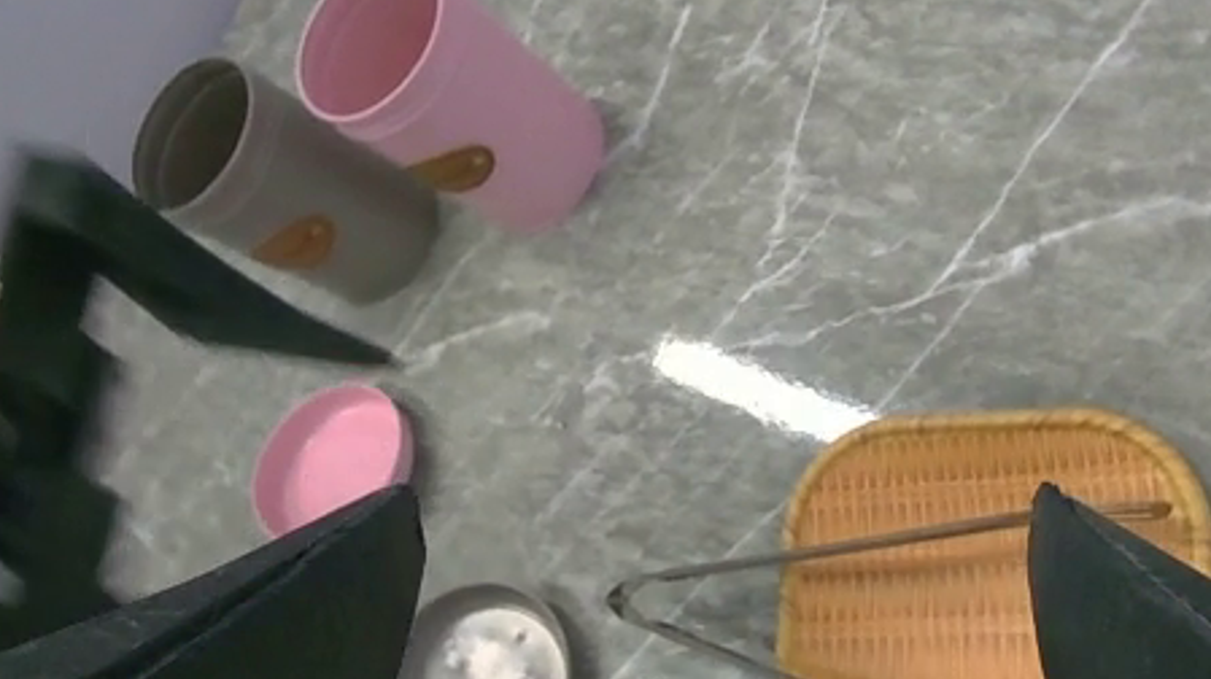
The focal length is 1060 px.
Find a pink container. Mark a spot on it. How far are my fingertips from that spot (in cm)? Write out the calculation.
Where the fingertips would meet: at (718, 513), depth ≈ 14.9 cm
Pink container: at (524, 138), depth ≈ 62.3 cm
Forward = object depth - fingertip depth = 62.3 - 14.9 = 47.4 cm
Right of the fingertips ≈ -13.1 cm
Down from the fingertips ≈ -16.2 cm
Straight-line distance = √(forward² + right² + down²) = √(47.4² + (-13.1)² + (-16.2)²) = 51.8 cm
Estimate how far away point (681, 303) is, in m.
0.626
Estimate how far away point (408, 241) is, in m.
0.709
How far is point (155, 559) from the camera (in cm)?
76.4
